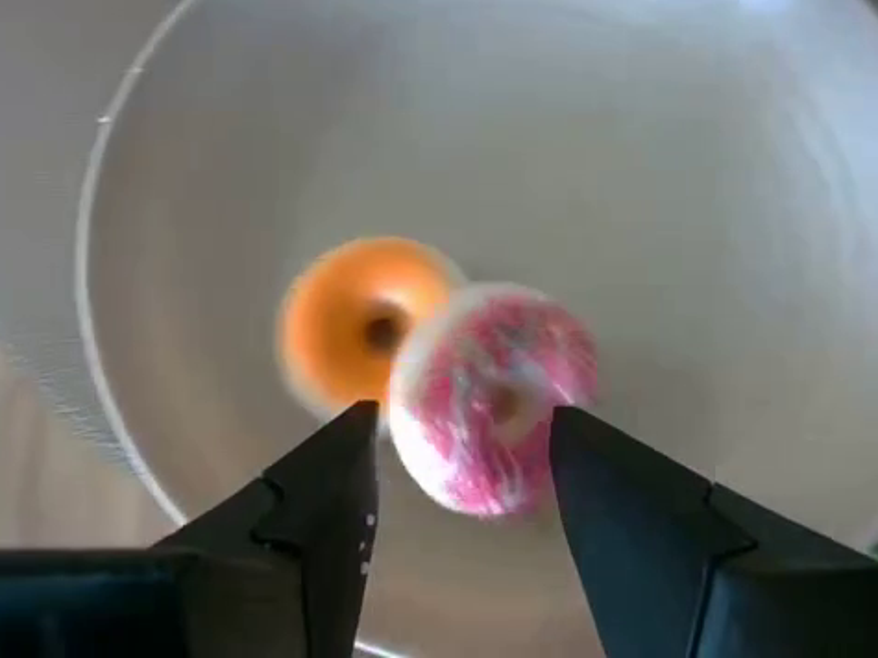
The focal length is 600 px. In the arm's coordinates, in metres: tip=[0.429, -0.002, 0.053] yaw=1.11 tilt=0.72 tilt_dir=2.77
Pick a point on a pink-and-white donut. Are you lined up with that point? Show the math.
Pink-and-white donut: at (496, 394)
Where the gripper would land if lowered vertically: (479, 438)
Error right in the picture ≈ 0.004 m
Error up in the picture ≈ 0.008 m
Picture right, in the arm's axes = (cos(yaw), sin(yaw)) = (cos(1.11), sin(1.11)) = (0.445, 0.896)
Picture up, in the arm's axes = (-sin(yaw), cos(yaw)) = (-0.896, 0.445)
Move = error right * picture right + error up * picture up = 0.004 * (0.445, 0.896) + 0.008 * (-0.896, 0.445) = (-0.005, 0.007) m
Goal = tip + move = (0.429, -0.002) + (-0.005, 0.007) = (0.424, 0.005) m
Length of the move = sqrt((-0.005)^2 + 0.007^2) = 0.009 m
Lined up (within 0.02 m)? 0.009 < 0.02, so yes
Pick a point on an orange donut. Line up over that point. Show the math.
Orange donut: at (357, 326)
Where the gripper would land if lowered vertically: (479, 438)
Error right in the picture ≈ -0.027 m
Error up in the picture ≈ 0.030 m
Picture right, in the arm's axes = (cos(yaw), sin(yaw)) = (cos(1.11), sin(1.11)) = (0.445, 0.896)
Picture up, in the arm's axes = (-sin(yaw), cos(yaw)) = (-0.896, 0.445)
Move = error right * picture right + error up * picture up = -0.027 * (0.445, 0.896) + 0.030 * (-0.896, 0.445) = (-0.039, -0.011) m
Goal = tip + move = (0.429, -0.002) + (-0.039, -0.011) = (0.390, -0.013) m
Length of the move = sqrt((-0.039)^2 + (-0.011)^2) = 0.041 m
Lined up already (within 0.02 m)? 0.041 >= 0.02, so no
